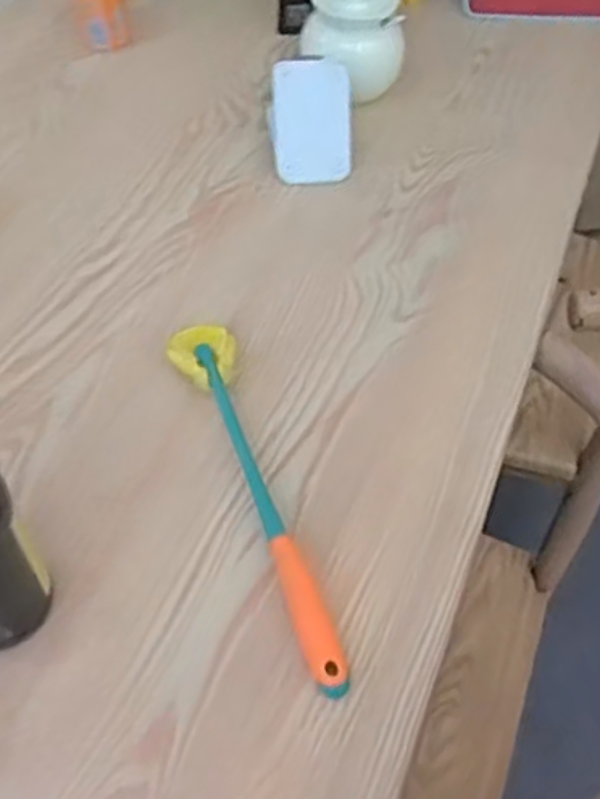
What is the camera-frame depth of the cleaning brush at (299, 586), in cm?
65.2
